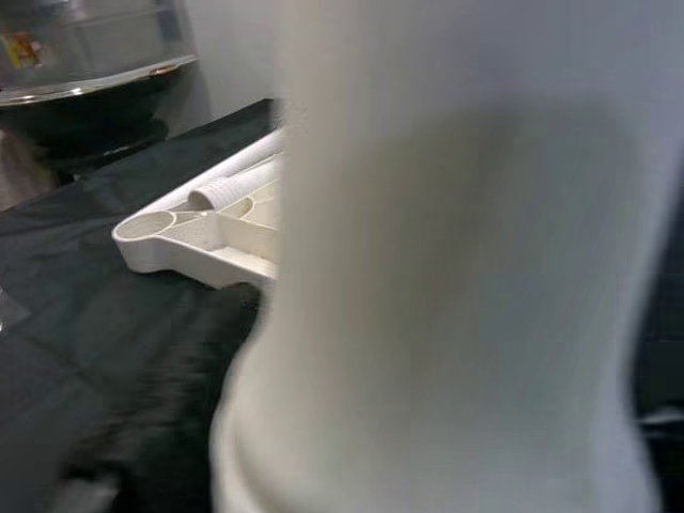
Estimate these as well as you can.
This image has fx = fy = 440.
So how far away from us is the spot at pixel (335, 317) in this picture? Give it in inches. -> 2.6 inches
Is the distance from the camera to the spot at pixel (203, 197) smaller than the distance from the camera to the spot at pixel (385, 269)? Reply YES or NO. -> NO
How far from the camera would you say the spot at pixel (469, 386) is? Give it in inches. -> 2.3 inches
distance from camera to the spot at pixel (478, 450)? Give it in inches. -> 2.2 inches
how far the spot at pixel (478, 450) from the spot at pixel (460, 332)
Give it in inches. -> 0.6 inches
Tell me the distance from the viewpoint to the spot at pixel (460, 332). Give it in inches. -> 2.4 inches
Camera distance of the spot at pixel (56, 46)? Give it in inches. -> 28.3 inches
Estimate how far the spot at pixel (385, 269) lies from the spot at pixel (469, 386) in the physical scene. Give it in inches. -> 0.8 inches
